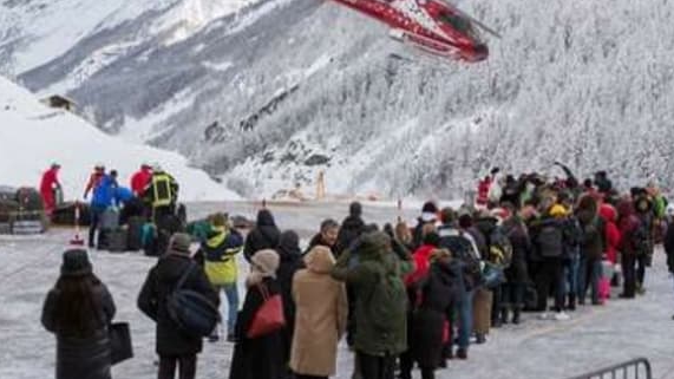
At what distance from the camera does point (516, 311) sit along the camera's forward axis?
55.3 ft

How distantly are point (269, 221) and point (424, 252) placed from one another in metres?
1.85

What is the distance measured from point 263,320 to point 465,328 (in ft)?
18.5

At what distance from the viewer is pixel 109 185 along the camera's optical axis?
2348cm

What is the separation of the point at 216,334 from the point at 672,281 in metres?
11.2

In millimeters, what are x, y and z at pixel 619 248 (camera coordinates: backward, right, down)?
(-19591, 5029, 1053)

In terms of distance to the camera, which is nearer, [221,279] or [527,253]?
[221,279]

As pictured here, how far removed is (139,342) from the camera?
49.4 ft

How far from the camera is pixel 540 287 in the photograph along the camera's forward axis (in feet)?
57.0

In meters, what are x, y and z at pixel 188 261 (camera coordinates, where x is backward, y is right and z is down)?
(-9.16, -1.24, 0.60)

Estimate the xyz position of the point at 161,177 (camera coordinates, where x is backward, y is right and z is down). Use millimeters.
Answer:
(-20838, -3343, -224)

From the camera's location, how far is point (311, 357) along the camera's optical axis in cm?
962

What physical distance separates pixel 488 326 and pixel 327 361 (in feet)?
20.5

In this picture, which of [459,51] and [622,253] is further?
[459,51]

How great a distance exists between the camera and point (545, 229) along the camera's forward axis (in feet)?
53.8

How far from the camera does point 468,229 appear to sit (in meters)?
14.0

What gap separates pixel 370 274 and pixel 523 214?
7.66 meters

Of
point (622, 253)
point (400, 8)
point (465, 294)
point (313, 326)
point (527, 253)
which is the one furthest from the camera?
point (400, 8)

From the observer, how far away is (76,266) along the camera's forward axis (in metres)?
7.76

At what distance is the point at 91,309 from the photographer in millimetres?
7858

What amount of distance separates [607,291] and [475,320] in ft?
16.7

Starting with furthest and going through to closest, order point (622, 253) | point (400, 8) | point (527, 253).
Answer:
point (400, 8), point (622, 253), point (527, 253)

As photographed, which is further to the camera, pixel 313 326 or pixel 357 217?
pixel 357 217
